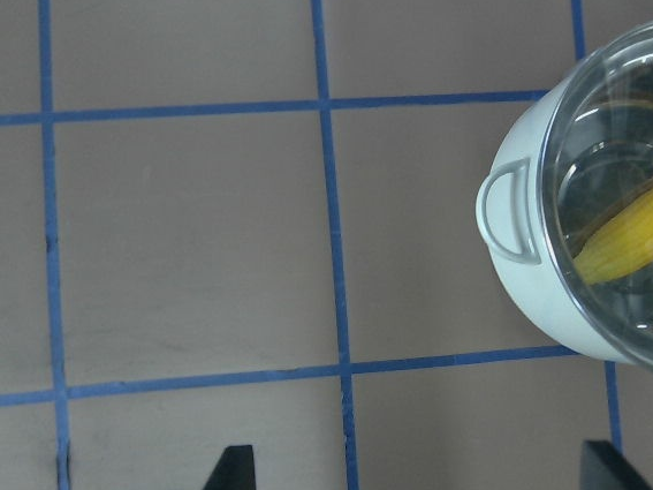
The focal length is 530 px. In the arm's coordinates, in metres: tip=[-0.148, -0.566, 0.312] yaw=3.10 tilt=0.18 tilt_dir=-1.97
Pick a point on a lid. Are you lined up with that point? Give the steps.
Lid: at (648, 105)
Spot straight below the gripper: (364, 352)
Error right in the image ≈ 0.223 m
Error up in the image ≈ 0.195 m
Image right, in the arm's axes = (cos(yaw), sin(yaw)) = (cos(3.10), sin(3.10)) = (-0.999, 0.042)
Image up, in the arm's axes = (-sin(yaw), cos(yaw)) = (-0.042, -0.999)
Move = error right × image right + error up × image up = 0.223 × (-0.999, 0.042) + 0.195 × (-0.042, -0.999) = (-0.231, -0.185) m
New position = tip + move = (-0.148, -0.566) + (-0.231, -0.185) = (-0.379, -0.751) m
Distance to move = √((-0.231)² + (-0.185)²) = 0.296 m
Lined up (within 0.02 m)? 0.296 ≥ 0.02, so no
